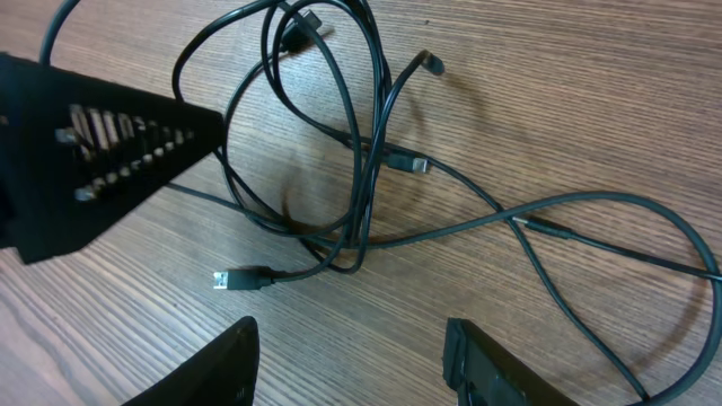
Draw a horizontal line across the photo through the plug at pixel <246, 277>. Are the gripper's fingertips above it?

no

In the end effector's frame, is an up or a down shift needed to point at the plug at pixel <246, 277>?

down

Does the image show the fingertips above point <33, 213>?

no

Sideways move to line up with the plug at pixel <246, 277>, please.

left: 7.6 centimetres

